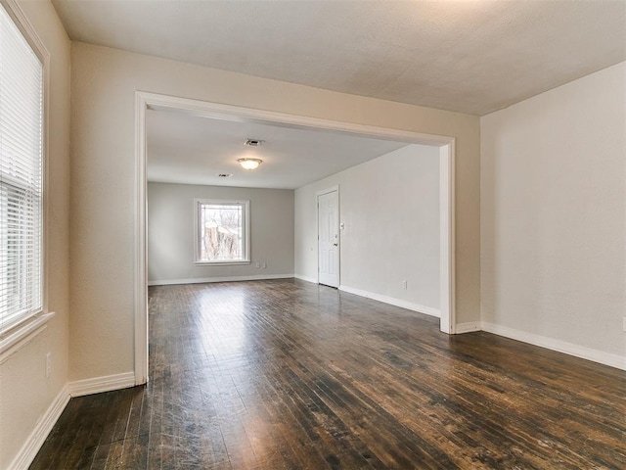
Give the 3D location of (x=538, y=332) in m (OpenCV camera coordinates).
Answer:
(2.27, 0.98, 3.49)

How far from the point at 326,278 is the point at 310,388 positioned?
5347 mm

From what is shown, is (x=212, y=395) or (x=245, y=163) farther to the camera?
(x=245, y=163)

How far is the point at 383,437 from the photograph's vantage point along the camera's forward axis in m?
1.90

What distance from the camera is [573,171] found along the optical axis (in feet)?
10.5

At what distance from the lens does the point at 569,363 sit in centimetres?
297

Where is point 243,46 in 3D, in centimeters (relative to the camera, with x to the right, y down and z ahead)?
(-52, -139, 255)

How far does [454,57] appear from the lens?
8.91 ft

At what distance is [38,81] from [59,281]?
3.90ft

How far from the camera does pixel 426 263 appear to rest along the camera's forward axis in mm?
4840

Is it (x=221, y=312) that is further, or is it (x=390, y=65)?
(x=221, y=312)

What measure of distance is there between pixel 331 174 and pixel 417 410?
5.81 meters

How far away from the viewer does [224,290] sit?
7234mm

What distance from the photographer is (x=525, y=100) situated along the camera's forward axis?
3.59 m

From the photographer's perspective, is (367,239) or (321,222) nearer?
(367,239)

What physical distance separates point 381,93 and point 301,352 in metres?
2.63

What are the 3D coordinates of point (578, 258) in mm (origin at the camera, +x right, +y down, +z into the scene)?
(2418, 218, 3148)

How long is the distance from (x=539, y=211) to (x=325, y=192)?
4807 millimetres

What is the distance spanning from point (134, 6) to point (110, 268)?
5.69 feet

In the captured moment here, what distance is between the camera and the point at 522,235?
364cm

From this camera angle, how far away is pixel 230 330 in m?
4.07

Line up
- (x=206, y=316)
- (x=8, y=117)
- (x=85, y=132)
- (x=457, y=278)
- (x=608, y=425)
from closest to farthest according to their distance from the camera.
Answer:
(x=8, y=117) < (x=608, y=425) < (x=85, y=132) < (x=457, y=278) < (x=206, y=316)

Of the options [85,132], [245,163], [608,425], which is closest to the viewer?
[608,425]
